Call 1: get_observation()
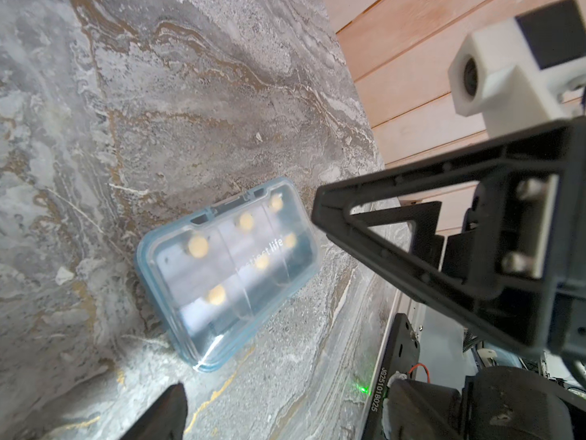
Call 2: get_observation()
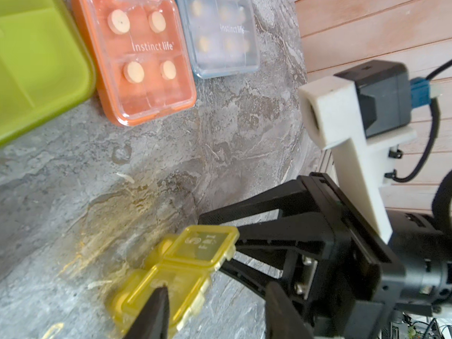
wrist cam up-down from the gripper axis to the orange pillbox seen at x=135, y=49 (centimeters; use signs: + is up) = 7.2
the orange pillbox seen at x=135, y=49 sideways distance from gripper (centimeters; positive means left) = 4.4
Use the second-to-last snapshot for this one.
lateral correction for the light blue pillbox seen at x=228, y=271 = left
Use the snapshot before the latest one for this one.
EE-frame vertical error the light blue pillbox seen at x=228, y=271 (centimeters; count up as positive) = 0.1
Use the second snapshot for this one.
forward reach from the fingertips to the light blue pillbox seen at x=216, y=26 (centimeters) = 15.0
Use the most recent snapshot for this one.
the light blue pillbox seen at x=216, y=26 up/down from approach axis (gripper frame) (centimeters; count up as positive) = 8.0
